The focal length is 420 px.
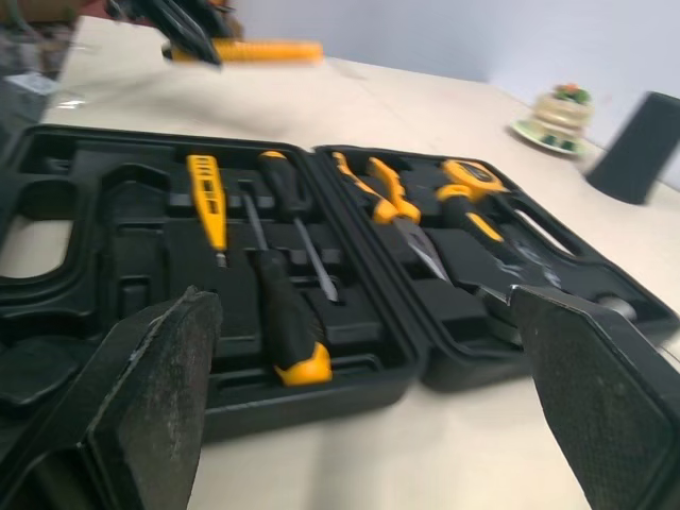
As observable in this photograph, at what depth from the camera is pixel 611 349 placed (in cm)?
6.5

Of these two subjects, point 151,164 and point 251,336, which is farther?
point 151,164

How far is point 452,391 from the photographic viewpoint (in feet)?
0.669

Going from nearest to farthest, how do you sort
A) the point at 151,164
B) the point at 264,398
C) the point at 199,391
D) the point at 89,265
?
the point at 199,391, the point at 264,398, the point at 89,265, the point at 151,164

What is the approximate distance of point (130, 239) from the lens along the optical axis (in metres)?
0.231

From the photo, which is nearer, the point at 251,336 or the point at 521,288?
the point at 521,288

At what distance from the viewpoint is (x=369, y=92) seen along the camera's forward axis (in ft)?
2.129

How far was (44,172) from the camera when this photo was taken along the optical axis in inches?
10.40

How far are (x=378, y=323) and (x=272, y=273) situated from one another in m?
0.059

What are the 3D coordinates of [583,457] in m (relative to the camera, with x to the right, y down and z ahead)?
(0.043, 0.035, 0.072)

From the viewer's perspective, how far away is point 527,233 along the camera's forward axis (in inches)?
12.60

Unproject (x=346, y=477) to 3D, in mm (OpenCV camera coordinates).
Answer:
(3, 87, 163)

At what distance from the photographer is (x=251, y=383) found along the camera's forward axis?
0.588 ft

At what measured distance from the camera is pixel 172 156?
0.987 feet

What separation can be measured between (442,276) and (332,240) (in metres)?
0.070

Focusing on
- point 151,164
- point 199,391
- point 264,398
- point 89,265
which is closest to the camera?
point 199,391

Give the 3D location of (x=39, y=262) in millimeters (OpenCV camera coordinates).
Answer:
(-151, 4, 212)

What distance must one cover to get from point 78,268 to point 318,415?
0.123m

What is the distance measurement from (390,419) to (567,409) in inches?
4.79

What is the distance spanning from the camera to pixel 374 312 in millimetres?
214

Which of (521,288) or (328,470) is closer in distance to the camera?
(521,288)

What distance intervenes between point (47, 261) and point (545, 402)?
0.231 m

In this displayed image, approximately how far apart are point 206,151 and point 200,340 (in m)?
0.256
